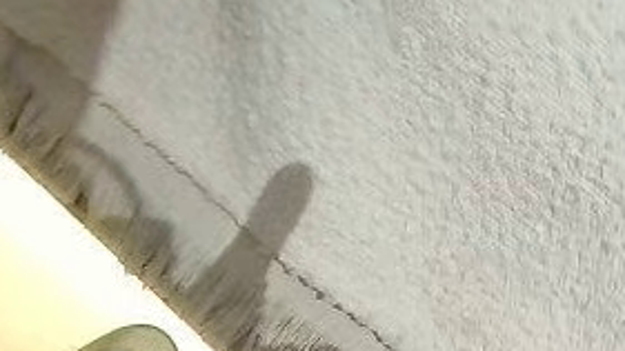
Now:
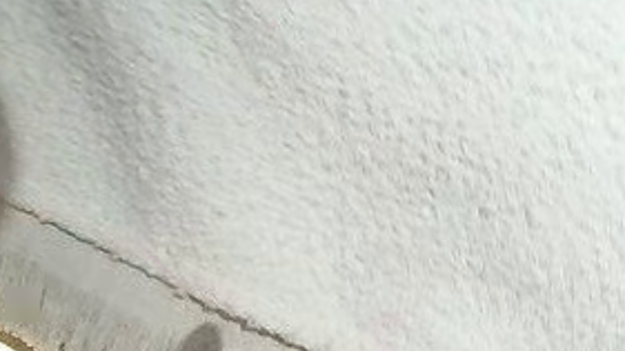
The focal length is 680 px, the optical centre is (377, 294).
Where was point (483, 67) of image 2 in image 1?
out of view
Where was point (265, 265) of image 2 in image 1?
[356, 244]
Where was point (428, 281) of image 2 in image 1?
[520, 301]
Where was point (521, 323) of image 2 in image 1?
out of view
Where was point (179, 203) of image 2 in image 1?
[283, 158]
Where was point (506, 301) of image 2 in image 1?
[598, 343]
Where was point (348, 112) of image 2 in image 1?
[484, 102]
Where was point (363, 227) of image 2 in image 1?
[467, 229]
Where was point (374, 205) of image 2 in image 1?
[485, 209]
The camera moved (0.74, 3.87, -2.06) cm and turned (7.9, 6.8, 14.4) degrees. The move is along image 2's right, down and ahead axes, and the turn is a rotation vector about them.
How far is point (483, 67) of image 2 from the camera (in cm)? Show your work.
In image 1: out of view, so can't triangulate
Depth by eye ≈ 30.6 cm
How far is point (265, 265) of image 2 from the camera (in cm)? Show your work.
In image 1: (356, 244)
Lens distortion: small
Corrected for the turn = (356, 244) rotated by (-7.9, -6.8, -14.4) degrees = (275, 354)
Parallax in y = 354 - 265 = 89 px
Pixels from centre = 354 - 294 = 60 px
Depth = (focal length × move down - pixels from centre × move ahead) / parallax = (680 × 3.87 - 60 × (-2.06)) / 89 = (2631.6 - (-123.6)) / 89 = 2755.2 / 89 = 31.0 cm
